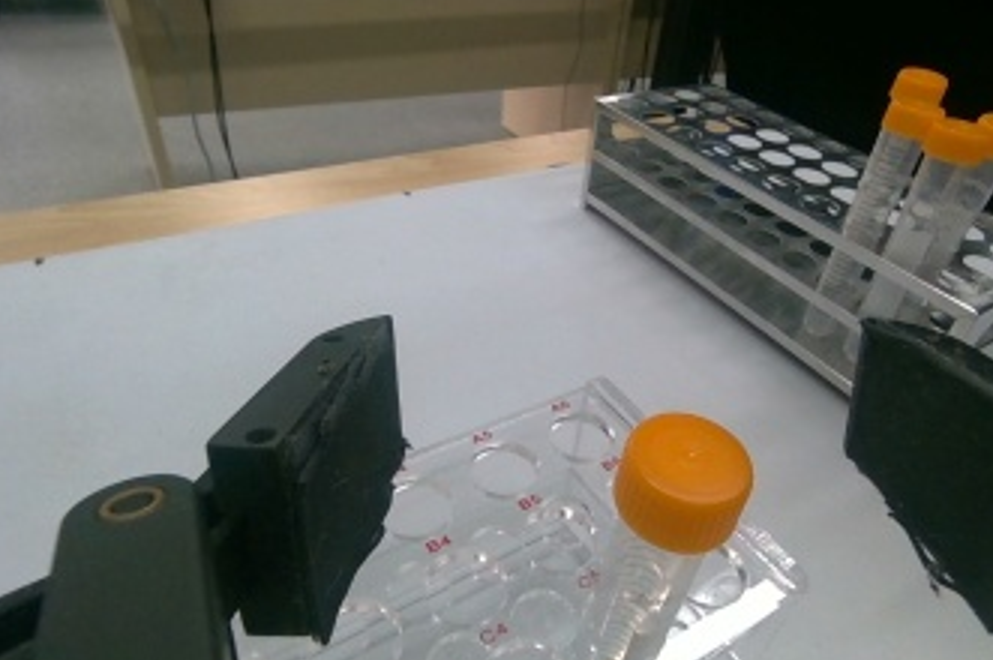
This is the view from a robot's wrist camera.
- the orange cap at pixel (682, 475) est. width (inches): 0.7
